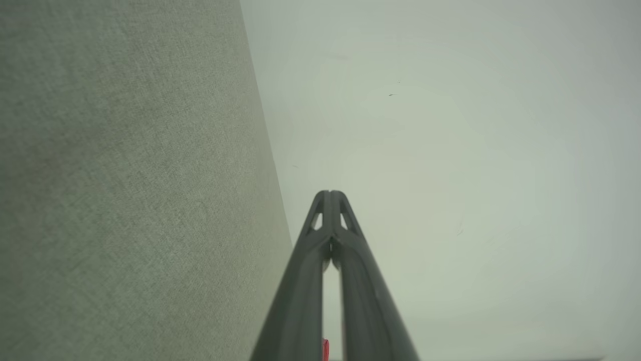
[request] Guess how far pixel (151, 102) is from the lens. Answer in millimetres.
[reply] 164 mm.
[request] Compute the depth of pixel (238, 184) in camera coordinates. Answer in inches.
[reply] 11.7 in.
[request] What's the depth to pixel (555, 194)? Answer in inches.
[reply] 22.7 in.
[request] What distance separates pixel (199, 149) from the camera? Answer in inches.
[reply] 8.5 in.
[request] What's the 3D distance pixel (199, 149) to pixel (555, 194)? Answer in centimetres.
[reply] 77.6 cm.
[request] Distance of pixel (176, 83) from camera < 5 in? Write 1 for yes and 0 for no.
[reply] 0
